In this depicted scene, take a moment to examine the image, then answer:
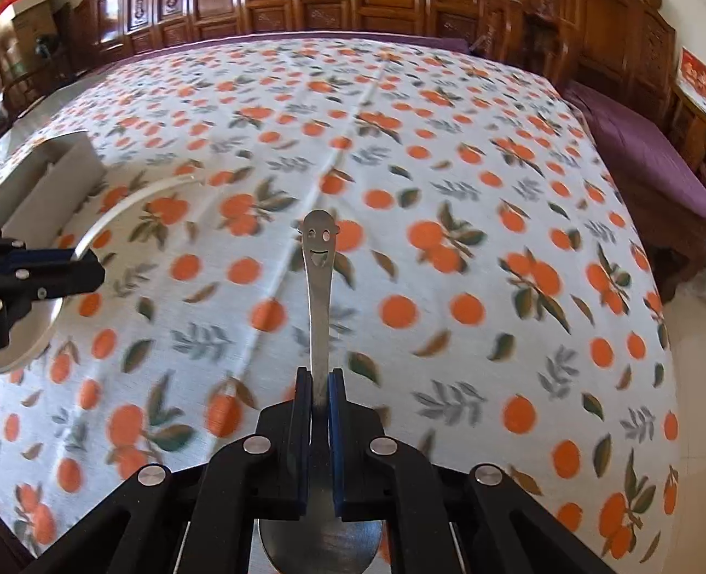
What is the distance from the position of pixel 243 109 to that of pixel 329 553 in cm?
40.0

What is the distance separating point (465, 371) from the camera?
6.57 inches

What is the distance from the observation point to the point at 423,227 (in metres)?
0.224

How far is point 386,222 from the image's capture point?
0.226m

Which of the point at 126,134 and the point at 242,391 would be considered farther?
the point at 126,134

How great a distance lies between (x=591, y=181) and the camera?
0.277 meters

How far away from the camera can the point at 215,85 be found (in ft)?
1.279

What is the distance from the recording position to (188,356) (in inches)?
6.57

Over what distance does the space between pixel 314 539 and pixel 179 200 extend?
0.832 feet

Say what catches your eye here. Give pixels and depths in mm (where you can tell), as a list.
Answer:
- tray (53, 174): 203 mm
- white spoon (128, 205)
- steel spoon (318, 278)
- purple-cushioned bench (649, 157)

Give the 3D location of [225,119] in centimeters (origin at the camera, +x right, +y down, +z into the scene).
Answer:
(-13.7, -18.8, 32.2)

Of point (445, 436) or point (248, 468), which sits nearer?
point (248, 468)

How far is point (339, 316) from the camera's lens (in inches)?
7.26

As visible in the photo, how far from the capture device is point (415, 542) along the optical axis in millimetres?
48

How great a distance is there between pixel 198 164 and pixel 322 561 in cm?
30.6

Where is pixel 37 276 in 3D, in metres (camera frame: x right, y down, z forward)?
(-0.140, -0.006, 0.101)

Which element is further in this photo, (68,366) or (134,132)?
(134,132)

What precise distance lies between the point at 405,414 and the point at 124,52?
6.442 ft
